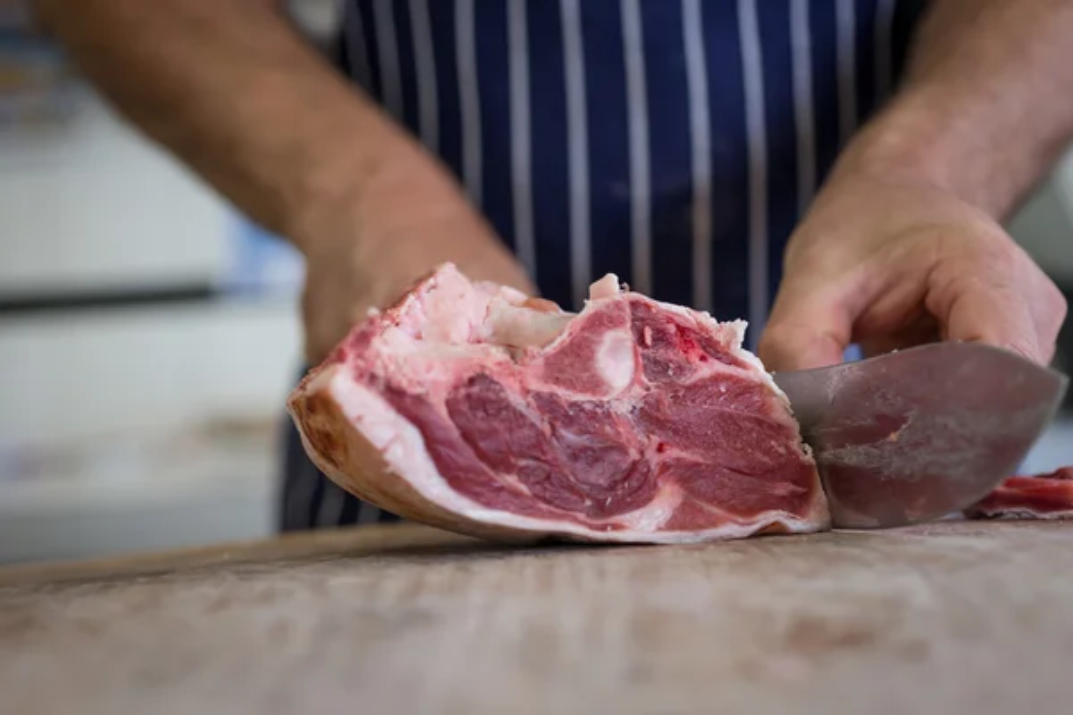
Q1. Which one's nearer, point (746, 472) or point (633, 36)?
(A) point (746, 472)
(B) point (633, 36)
A1. (A)

Q2. For this image, is the butcher knife at (920, 428) less than 57 inches away from the camera?
(A) No
(B) Yes
A2. (B)

Q3. How far is the large cut of meat at (557, 420) from the butcher knife at (920, 428)?
(A) 4.9 inches
(B) 1.4 inches
(C) 2.6 inches
(D) 0.7 inches
A3. (A)

Q4. Between point (746, 472) and point (1030, 408), what's the distance?
(A) 7.4 inches
(B) 4.3 inches
A4. (B)

Q5. How far is point (633, 36) to point (605, 485)?
(A) 14.6 inches
(B) 20.5 inches
A5. (A)

